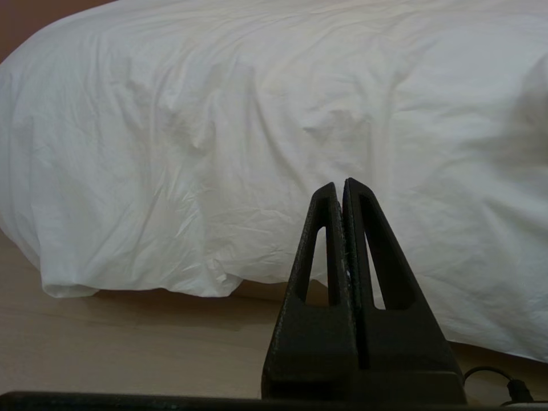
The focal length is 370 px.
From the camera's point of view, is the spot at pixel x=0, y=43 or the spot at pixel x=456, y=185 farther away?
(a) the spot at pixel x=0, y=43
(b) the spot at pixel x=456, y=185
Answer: a
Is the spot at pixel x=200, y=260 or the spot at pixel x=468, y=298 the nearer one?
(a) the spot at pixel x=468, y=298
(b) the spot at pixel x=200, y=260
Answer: a
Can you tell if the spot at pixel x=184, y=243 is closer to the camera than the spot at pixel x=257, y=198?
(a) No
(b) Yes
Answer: a
